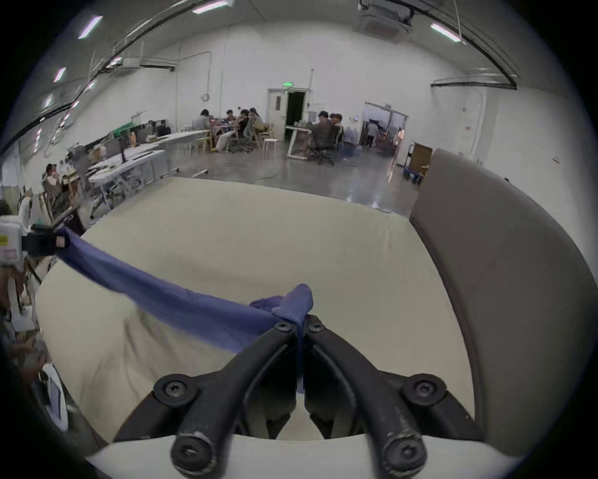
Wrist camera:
how far away is the spot at pixel (282,127) from the spot at pixel (367,297)
(Unit: meters) Digits only.
Answer:
6.848
How far away from the viewer does the spot at pixel (187,180) sit in meters? Digits only.
Answer:
1.154
Next: depth of the spot at pixel (282,127) minus depth of the spot at pixel (391,229). (Unit: meters) Digits only.
Answer:
4.829
How far is the spot at pixel (391,229) from the spot at pixel (187,180) in meters? Digits only.
Answer:
1.464
Which is closer: the spot at pixel (212,177), the spot at pixel (338,202)?
Answer:
spot at pixel (338,202)
